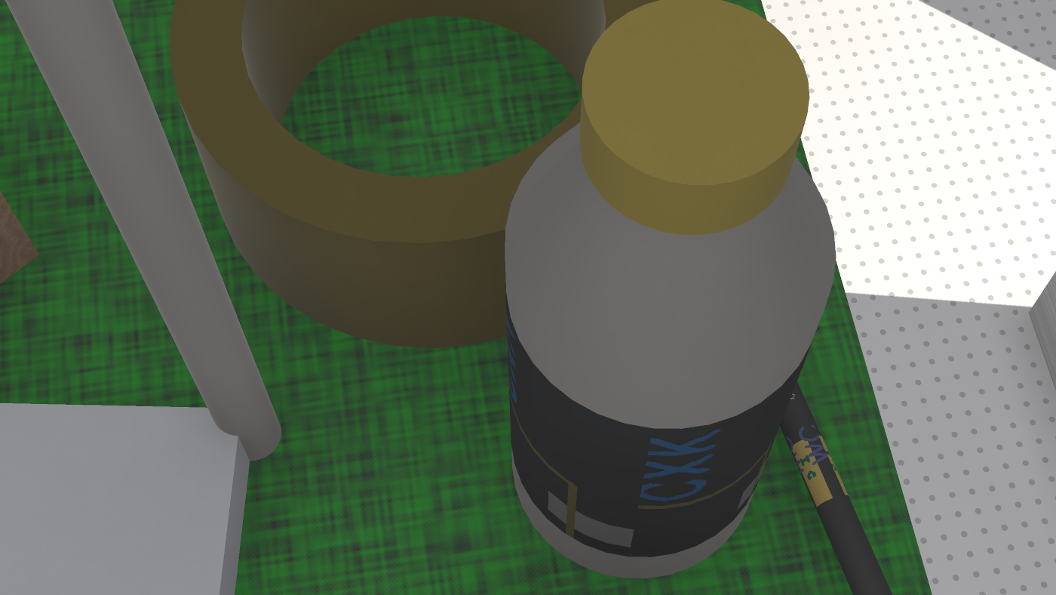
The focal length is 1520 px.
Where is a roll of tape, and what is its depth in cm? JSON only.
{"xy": [342, 215], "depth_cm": 29.5}
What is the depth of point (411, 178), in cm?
29.9
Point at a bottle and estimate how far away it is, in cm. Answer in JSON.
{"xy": [663, 288], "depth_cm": 21.4}
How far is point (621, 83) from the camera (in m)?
0.201
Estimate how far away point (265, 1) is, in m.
0.331
